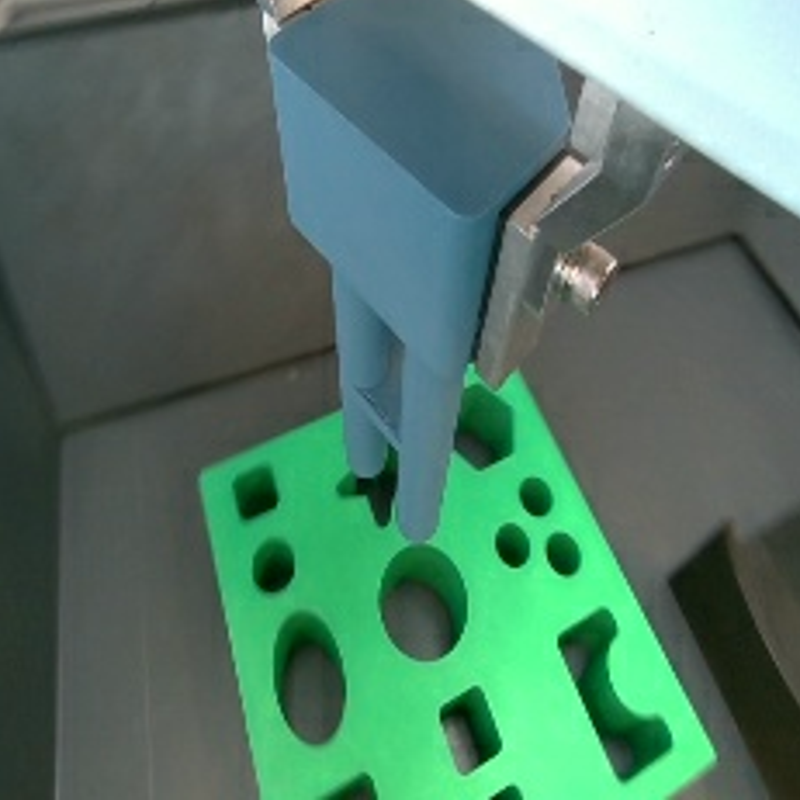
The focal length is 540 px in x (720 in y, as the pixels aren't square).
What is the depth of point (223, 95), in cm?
40.7
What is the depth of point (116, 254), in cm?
40.7
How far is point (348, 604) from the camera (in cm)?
31.8
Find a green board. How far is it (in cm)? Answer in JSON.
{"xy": [552, 680], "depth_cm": 30.2}
